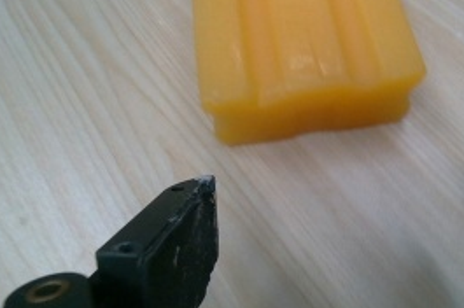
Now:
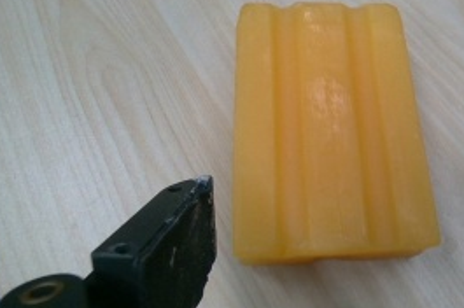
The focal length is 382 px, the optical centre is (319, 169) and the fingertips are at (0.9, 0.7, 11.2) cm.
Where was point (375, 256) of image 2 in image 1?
[360, 108]
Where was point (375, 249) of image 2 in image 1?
[356, 86]
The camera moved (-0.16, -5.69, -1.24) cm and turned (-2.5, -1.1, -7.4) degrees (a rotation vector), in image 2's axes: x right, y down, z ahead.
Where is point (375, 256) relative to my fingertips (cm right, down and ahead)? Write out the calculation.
In image 1: (360, 108)
Lens distortion: small
Without the rotation = (360, 108) rotated by (2.5, 1.1, 7.4) degrees = (376, 97)
Shift in y = 97 - 256 = -159 px
Pixels from centre = 97 - 169 = -72 px
Depth = (focal length * move down - pixels from centre * move ahead) / shift = (382 * (-5.69) - (-72) * (-1.24)) / (-159) = (-2173.58 - 89.28) / (-159) = -2262.86 / (-159) = 14.2 cm
Right of the camera = (x - centre x) * depth / focal length = (375 - 319) * 14.2 / 382 = 2.1 cm
Down from the camera = (y - centre y) * depth / focal length = (256 - 169) * 14.2 / 382 = 3.2 cm
From the fingertips = (right, down, depth) - fingertips = (2.1, 3.2, 14.2) - (0.9, 0.7, 11.2) = (1.2, 2.5, 3.0) cm
Between the fingers? no
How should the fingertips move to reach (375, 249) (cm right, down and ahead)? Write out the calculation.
In image 1: (356, 86)
Lens distortion: small
Without the rotation = (356, 86) rotated by (2.5, 1.1, 7.4) degrees = (375, 74)
Shift in y = 74 - 249 = -175 px
Pixels from centre = 74 - 169 = -95 px
Depth = (focal length * move down - pixels from centre * move ahead) / shift = (382 * (-5.69) - (-95) * (-1.24)) / (-175) = (-2173.58 - 117.8) / (-175) = -2291.38 / (-175) = 13.1 cm
Right of the camera = (x - centre x) * depth / focal length = (375 - 319) * 13.1 / 382 = 1.9 cm
Down from the camera = (y - centre y) * depth / focal length = (249 - 169) * 13.1 / 382 = 2.7 cm
From the fingertips = (right, down, depth) - fingertips = (1.9, 2.7, 13.1) - (0.9, 0.7, 11.2) = (1.0, 2.0, 1.9) cm
Between the fingers? no
